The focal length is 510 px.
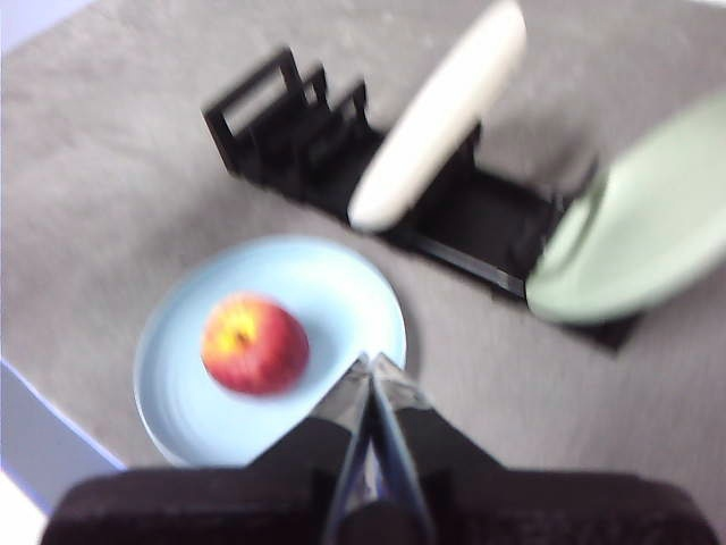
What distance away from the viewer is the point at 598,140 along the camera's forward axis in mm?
508

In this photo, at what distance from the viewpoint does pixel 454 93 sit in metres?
0.302

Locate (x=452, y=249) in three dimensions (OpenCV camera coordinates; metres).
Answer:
(0.069, -0.019, 0.442)

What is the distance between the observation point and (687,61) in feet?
1.851

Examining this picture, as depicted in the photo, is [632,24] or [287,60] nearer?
[287,60]

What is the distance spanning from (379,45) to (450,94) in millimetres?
379

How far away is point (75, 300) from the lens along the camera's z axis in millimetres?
453

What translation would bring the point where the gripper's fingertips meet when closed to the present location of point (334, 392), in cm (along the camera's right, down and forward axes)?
(-0.8, 0.0, -2.6)

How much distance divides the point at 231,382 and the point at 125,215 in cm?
26.8

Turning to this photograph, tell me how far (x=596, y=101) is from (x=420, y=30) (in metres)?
0.241

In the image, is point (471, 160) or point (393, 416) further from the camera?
point (471, 160)

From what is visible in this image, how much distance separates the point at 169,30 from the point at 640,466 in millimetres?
735

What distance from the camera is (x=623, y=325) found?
35.8cm

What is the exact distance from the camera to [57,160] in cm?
56.2

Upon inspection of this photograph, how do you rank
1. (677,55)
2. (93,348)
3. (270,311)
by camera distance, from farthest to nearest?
(677,55)
(93,348)
(270,311)

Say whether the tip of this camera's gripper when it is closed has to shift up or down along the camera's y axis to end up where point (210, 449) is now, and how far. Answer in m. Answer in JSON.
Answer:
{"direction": "down", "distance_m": 0.097}

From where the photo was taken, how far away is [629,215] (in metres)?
0.388

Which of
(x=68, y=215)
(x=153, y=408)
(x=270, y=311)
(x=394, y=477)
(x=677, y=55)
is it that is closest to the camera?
(x=394, y=477)

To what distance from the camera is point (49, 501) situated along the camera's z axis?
358 millimetres

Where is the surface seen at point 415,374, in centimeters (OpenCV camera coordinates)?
(3.3, 7.8, 38.7)

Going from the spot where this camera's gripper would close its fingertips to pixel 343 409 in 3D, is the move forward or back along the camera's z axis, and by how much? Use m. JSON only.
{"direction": "back", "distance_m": 0.034}

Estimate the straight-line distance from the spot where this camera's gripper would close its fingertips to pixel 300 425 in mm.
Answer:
42

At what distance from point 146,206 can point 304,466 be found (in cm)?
49.1

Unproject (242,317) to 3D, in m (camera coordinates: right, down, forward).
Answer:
(-0.086, 0.031, 0.339)

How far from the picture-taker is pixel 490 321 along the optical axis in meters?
0.407

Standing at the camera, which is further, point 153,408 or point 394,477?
point 153,408

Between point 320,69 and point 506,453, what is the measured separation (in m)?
0.378
